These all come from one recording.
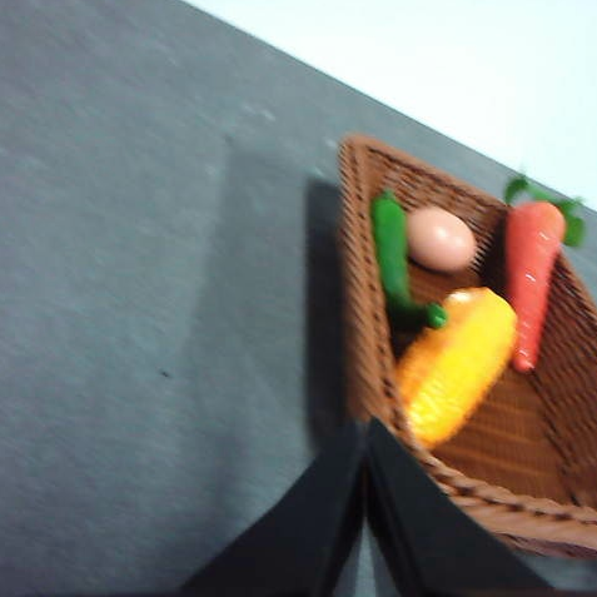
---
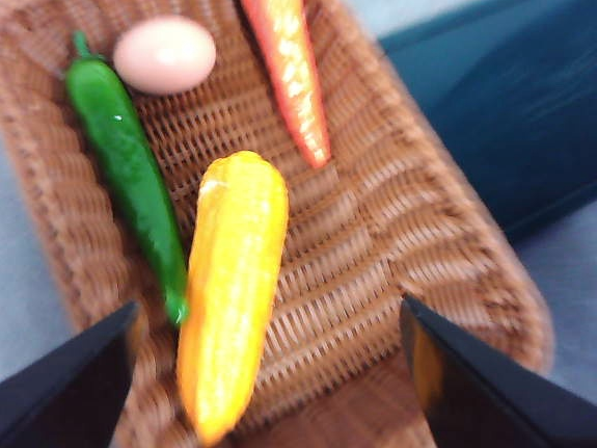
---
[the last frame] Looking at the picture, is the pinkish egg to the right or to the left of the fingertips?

left

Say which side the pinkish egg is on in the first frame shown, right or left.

right

